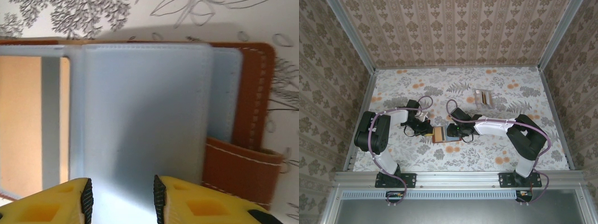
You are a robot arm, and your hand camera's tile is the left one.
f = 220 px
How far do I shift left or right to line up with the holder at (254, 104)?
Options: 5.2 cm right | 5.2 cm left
5.2 cm right
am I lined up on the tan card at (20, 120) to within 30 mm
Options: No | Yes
No
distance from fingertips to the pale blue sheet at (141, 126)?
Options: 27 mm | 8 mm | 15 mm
27 mm
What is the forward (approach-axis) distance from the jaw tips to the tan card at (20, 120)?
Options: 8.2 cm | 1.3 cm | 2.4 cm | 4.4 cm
4.4 cm
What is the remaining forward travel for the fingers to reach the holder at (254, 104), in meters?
0.008 m
